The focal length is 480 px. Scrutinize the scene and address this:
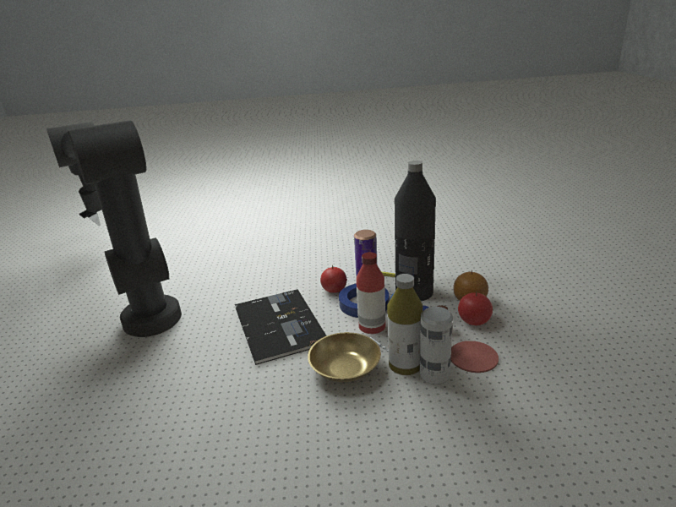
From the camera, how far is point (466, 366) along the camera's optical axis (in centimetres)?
88.7

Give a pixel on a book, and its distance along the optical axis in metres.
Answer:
[278,325], 1.032 metres

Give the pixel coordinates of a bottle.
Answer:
(371, 296)

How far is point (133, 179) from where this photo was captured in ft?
2.98

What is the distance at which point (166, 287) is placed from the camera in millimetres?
1232

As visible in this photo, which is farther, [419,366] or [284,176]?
[284,176]

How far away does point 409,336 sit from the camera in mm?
843

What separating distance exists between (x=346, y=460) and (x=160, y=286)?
575 mm

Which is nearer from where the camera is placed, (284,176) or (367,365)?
(367,365)

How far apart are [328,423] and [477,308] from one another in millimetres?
384

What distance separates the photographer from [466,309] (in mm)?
977

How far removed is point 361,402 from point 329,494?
181mm

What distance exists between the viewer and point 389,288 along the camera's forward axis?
1158mm

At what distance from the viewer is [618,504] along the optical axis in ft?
2.08

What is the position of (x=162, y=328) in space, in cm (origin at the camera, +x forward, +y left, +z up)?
(104.6, 37.9, -16.2)

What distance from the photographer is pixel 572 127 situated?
245.4 cm

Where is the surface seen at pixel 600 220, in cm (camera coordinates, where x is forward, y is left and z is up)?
(142.9, -77.4, 9.9)

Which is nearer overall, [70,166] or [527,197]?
[70,166]

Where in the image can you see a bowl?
[344,357]

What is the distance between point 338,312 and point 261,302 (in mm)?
184
